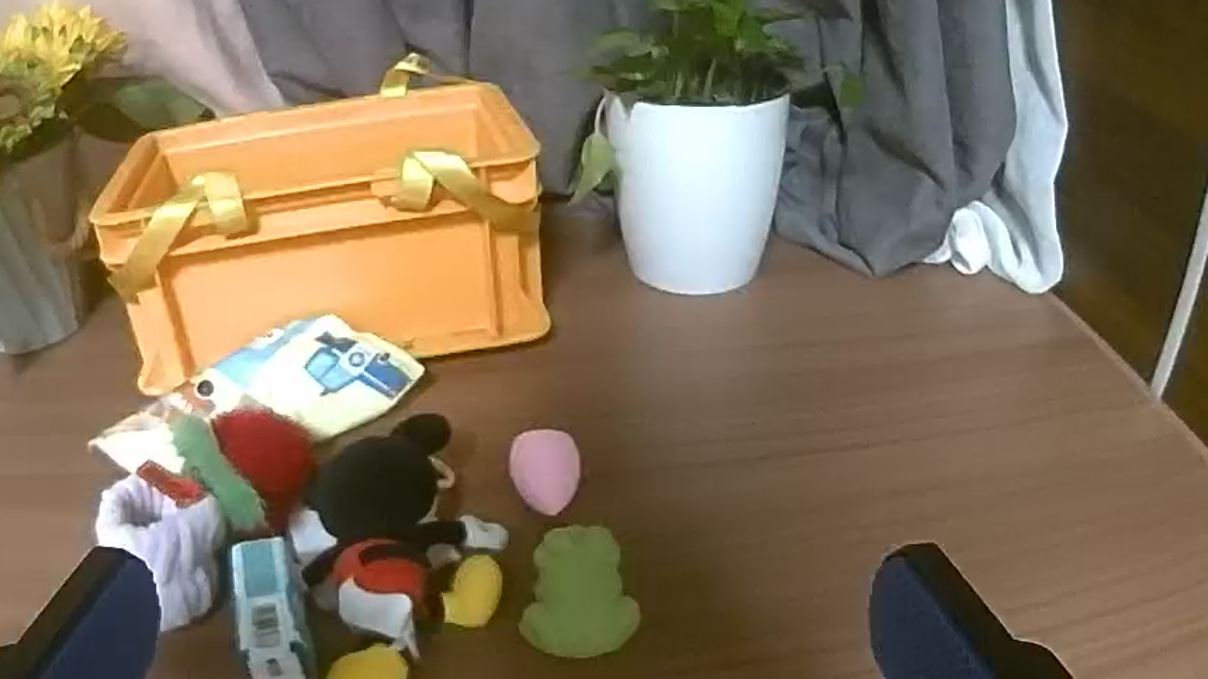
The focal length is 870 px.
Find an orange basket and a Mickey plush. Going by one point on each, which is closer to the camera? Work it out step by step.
Orange basket: pixel (394, 214), depth ~ 53.1 cm
Mickey plush: pixel (377, 494), depth ~ 41.4 cm
Comparison: 41.4 < 53.1
Closer: Mickey plush
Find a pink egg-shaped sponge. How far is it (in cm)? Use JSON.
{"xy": [542, 461], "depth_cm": 45.1}
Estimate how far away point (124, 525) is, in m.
0.369
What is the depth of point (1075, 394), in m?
0.500
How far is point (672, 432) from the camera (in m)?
0.510
